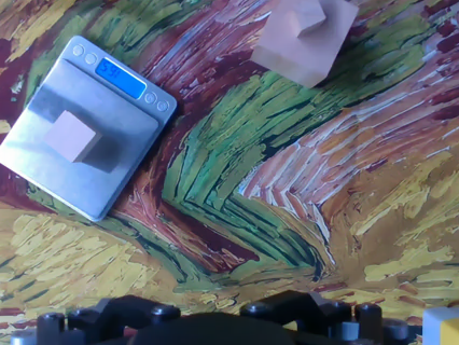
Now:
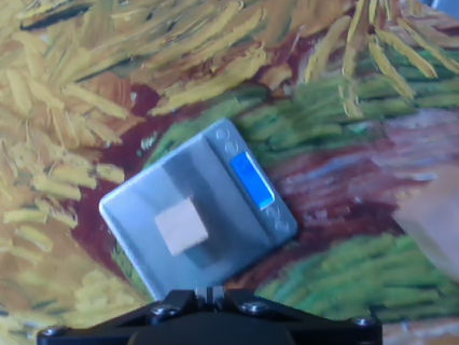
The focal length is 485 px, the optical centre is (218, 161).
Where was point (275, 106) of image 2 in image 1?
[115, 7]
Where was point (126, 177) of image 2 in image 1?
[11, 124]
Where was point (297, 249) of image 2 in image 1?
[185, 121]
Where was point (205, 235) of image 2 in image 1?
[95, 135]
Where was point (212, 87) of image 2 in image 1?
[53, 14]
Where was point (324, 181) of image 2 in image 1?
[184, 54]
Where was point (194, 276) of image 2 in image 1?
[107, 181]
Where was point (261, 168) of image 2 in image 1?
[125, 66]
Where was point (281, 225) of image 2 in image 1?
[162, 105]
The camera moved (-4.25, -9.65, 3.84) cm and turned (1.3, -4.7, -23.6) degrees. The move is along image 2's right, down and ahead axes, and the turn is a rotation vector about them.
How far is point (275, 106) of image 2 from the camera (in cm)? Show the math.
Same point in image 1: (115, 7)
Lens distortion: small
Corrected for the turn = (115, 7) rotated by (-1.3, 4.7, 23.6) degrees = (222, 0)
Shift in y = 0 - 106 = -106 px
Pixels from centre = 0 - 161 = -161 px
Depth = (focal length · move down - pixels from centre · move ahead) / shift = (485 · (-9.65) - (-161) · 3.84) / (-106) = (-4680.25 - (-618.24)) / (-106) = -4062.01 / (-106) = 38.3 cm
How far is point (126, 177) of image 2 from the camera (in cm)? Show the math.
Same point in image 1: (11, 124)
Lens distortion: small
Corrected for the turn = (11, 124) rotated by (-1.3, 4.7, 23.6) degrees = (85, 66)
Shift in y = 66 - 177 = -111 px
Pixels from centre = 66 - 161 = -95 px
Depth = (focal length · move down - pixels from centre · move ahead) / shift = (485 · (-9.65) - (-95) · 3.84) / (-111) = (-4680.25 - (-364.8)) / (-111) = -4315.45 / (-111) = 38.9 cm
